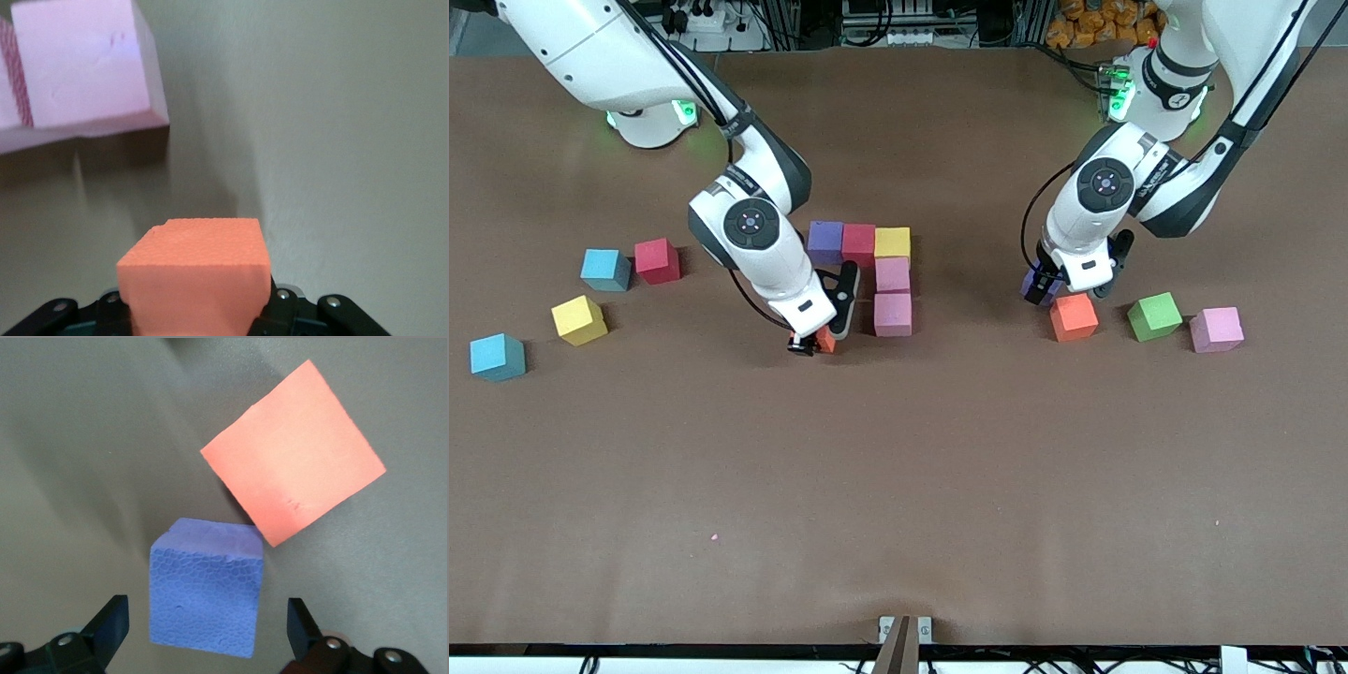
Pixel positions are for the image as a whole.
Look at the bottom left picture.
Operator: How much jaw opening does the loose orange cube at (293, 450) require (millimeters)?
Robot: 60 millimeters
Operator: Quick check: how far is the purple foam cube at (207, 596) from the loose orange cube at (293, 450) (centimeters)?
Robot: 8.4 centimeters
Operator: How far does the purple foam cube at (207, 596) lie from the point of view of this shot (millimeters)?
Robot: 141 millimeters
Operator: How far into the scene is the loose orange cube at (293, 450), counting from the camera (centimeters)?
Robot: 12.1 centimeters
